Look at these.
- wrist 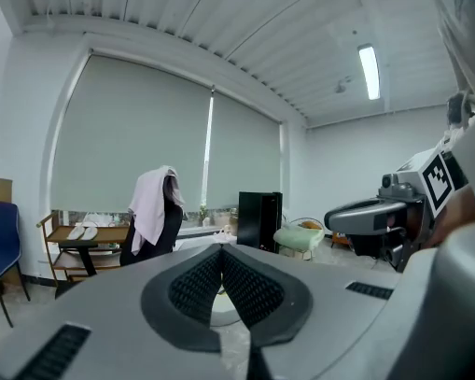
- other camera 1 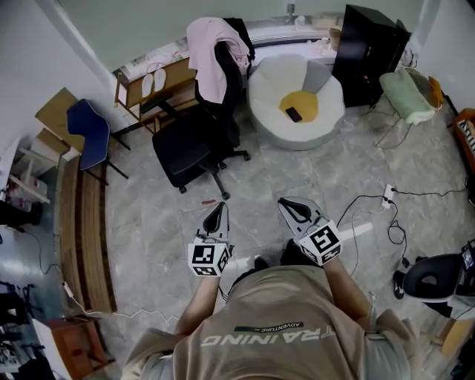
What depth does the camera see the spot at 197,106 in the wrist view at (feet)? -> 5.4 feet
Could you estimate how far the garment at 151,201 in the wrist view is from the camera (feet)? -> 1.9 feet
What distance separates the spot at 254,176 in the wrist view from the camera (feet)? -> 8.1 feet
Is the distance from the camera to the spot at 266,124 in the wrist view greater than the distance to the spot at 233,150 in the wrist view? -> Yep
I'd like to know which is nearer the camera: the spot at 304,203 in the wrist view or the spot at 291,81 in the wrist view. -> The spot at 291,81 in the wrist view
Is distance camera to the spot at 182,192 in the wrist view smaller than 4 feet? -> Nope
